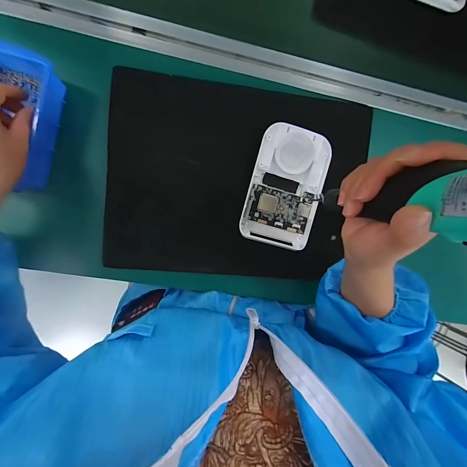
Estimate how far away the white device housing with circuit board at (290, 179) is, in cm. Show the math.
Opposite edges: (302, 128), (270, 244)
Physical span ≈ 16.5 cm
Span in pixels = √((302 - 270)² + (244 - 128)²) = 120 px
Focal length ≈ 270 px
Depth = focal length × physical span / span in pixels = 270 × 16.5 / 120 = 37.1 cm
